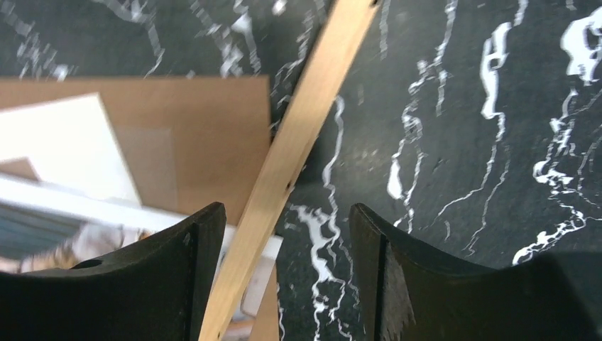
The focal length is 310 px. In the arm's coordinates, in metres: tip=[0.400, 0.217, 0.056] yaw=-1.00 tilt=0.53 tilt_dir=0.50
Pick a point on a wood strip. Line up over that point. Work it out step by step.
Wood strip: pixel (272, 175)
Going straight down, the gripper lands at: (284, 183)
Error right in the picture ≈ -0.007 m
Error up in the picture ≈ 0.006 m
Picture right, in the arm's axes = (cos(yaw), sin(yaw)) = (cos(-1.00), sin(-1.00)) = (0.540, -0.841)
Picture up, in the arm's axes = (-sin(yaw), cos(yaw)) = (0.841, 0.540)
Move = error right * picture right + error up * picture up = -0.007 * (0.540, -0.841) + 0.006 * (0.841, 0.540) = (0.001, 0.009) m
Target = tip + move = (0.400, 0.217) + (0.001, 0.009) = (0.401, 0.226) m
Length of the move = sqrt(0.001^2 + 0.009^2) = 0.009 m
Lined up before the move (within 0.02 m)? 0.009 < 0.02, so yes
